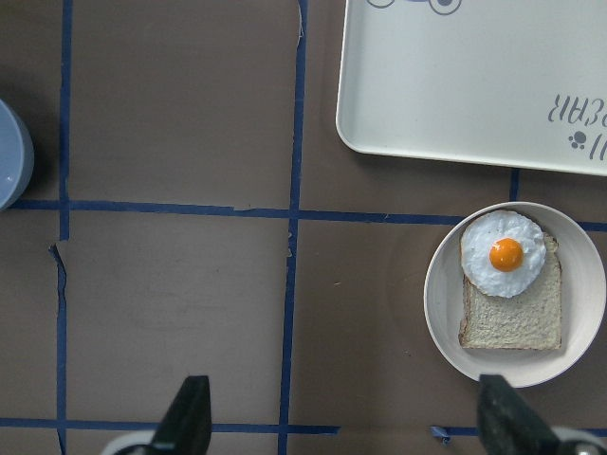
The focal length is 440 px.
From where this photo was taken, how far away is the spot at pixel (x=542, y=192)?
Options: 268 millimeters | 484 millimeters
484 millimeters
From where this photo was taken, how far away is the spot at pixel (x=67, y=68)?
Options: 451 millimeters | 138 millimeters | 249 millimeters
451 millimeters
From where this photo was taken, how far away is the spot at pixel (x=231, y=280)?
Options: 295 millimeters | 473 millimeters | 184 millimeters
473 millimeters
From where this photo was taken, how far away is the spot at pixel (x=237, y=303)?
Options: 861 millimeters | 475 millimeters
475 millimeters
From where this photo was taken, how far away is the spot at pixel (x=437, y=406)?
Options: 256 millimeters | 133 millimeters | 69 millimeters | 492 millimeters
492 millimeters
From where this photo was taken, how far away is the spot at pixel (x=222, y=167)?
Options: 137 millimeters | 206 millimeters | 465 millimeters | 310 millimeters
465 millimeters
